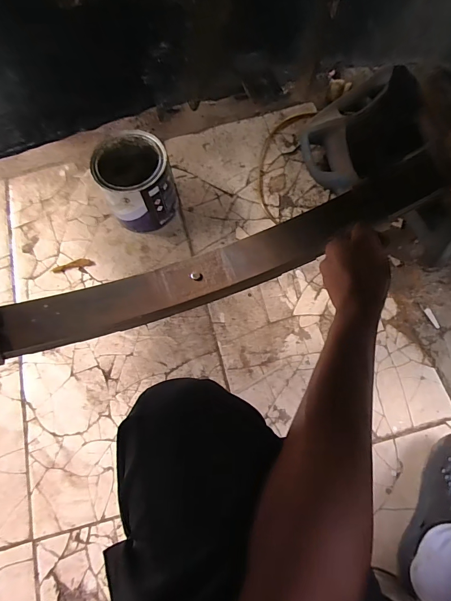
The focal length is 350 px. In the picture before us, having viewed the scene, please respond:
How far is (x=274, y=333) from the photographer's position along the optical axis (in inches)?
28.01

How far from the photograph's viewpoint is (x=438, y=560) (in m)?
0.476

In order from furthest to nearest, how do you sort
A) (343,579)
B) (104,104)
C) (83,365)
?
(83,365) > (343,579) > (104,104)

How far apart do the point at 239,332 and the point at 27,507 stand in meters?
0.485

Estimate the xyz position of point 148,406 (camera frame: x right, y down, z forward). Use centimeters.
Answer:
(-6.5, 9.0, 29.6)

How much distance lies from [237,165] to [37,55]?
70.2cm

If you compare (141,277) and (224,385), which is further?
(224,385)

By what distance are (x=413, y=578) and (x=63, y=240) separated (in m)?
0.871

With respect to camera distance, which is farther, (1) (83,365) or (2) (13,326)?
(1) (83,365)

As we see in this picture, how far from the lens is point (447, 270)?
751mm

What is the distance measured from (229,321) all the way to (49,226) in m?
0.448

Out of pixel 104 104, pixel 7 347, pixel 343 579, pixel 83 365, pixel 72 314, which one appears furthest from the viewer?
pixel 83 365

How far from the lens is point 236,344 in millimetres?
702

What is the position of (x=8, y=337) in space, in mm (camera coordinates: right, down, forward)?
(-250, 43, 399)

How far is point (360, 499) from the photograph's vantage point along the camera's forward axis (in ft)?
0.858

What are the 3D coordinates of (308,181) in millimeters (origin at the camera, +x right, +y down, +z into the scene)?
(193, -278, 811)

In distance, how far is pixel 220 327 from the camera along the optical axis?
0.716 metres

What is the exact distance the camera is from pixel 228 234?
778 millimetres

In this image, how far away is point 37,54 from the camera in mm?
158

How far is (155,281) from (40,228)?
435mm

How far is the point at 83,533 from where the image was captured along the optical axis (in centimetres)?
58.8

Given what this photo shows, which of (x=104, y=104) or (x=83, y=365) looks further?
(x=83, y=365)

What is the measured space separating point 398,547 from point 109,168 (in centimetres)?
82.7
